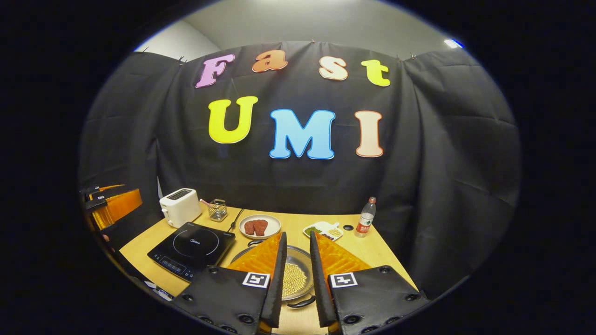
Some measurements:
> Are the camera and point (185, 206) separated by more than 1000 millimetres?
No
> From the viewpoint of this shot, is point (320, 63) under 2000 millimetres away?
Yes
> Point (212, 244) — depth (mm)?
437 millimetres
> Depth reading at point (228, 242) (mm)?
478 millimetres
